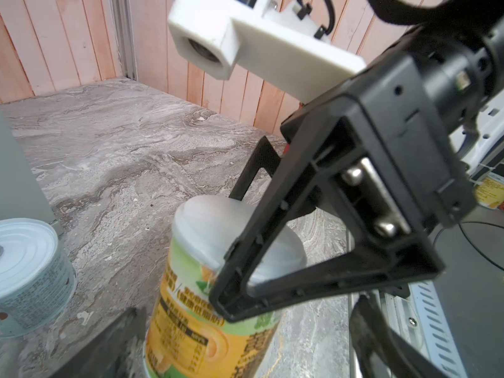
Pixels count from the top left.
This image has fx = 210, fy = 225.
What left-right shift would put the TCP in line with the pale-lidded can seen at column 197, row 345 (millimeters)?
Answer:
left by 21
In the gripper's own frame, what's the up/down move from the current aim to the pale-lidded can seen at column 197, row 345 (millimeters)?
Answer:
down by 15
